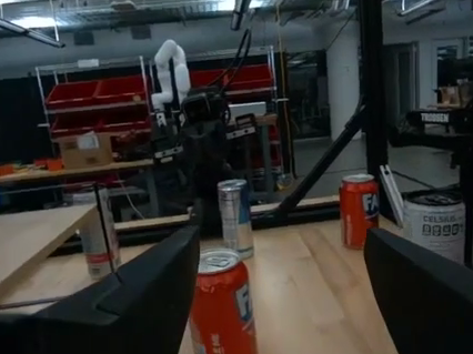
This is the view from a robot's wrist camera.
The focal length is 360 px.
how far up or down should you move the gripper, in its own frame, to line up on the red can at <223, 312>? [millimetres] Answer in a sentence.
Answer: The gripper's vertical error to the red can at <223, 312>, expressed in its own frame, is 168 mm down.
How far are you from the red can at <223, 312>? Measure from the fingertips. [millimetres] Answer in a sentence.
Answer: The separation between the fingertips and the red can at <223, 312> measures 244 mm.
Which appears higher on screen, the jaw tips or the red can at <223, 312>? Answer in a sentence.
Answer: In the picture, the jaw tips appear higher than the red can at <223, 312>.
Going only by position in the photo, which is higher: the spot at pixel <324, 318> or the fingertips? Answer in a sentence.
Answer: In the photo, the fingertips appear higher than the spot at pixel <324, 318>.
